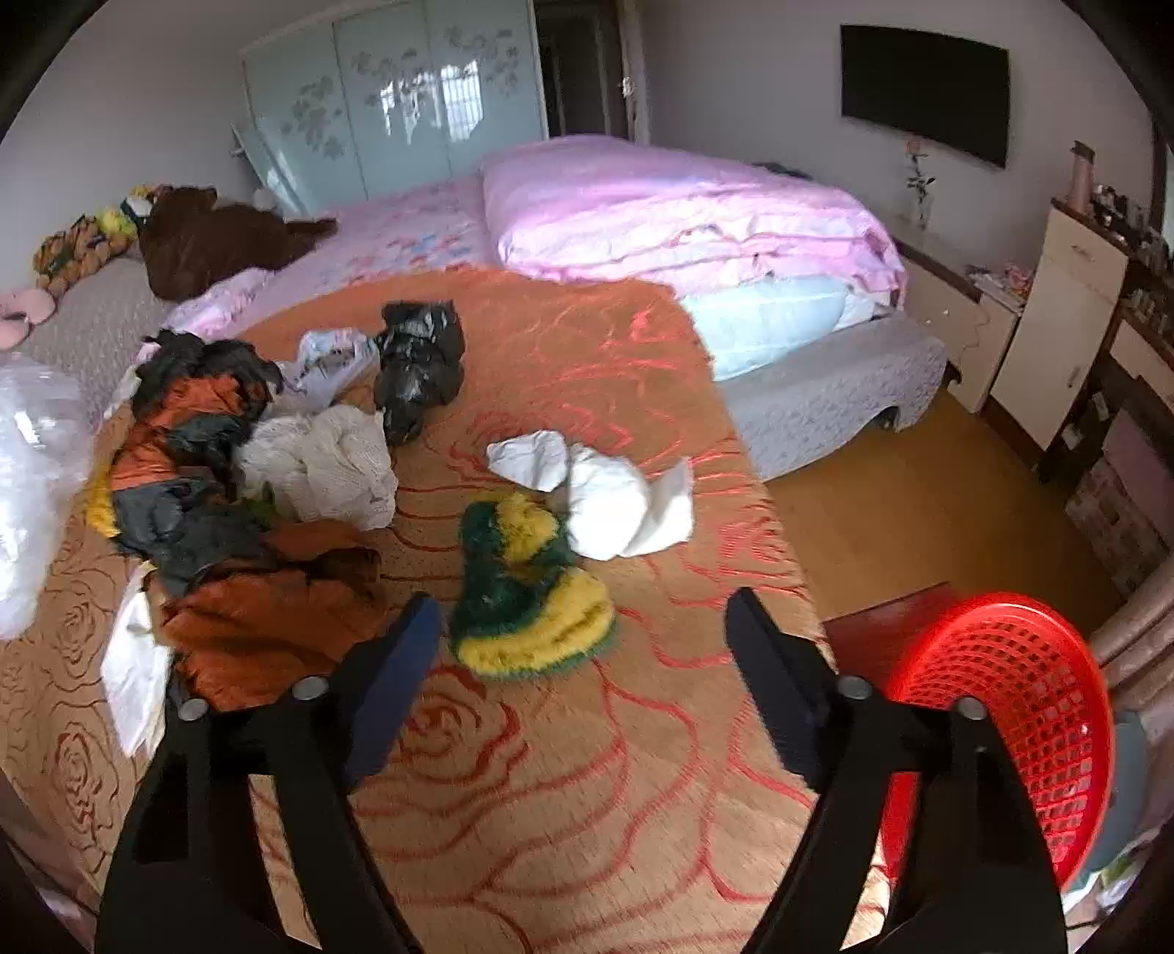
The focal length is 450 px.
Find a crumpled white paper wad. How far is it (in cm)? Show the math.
Location: (601, 492)
Opposite edges: (603, 559), (612, 457)
Apparent size = √((612 − 603)² + (559 − 457)²) = 102 px
Physical size ≈ 3.5 cm
Depth = focal length × physical size / apparent size = 450 × 3.5 / 102 = 15.4 cm
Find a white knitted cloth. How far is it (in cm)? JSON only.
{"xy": [323, 463], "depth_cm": 13.8}
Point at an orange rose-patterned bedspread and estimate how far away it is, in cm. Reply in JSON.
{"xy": [573, 800], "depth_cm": 10.4}
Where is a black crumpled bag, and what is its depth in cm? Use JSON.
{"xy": [419, 368], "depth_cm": 20.0}
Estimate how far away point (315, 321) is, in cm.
35.2
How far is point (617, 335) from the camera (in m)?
0.26
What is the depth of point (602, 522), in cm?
14.8
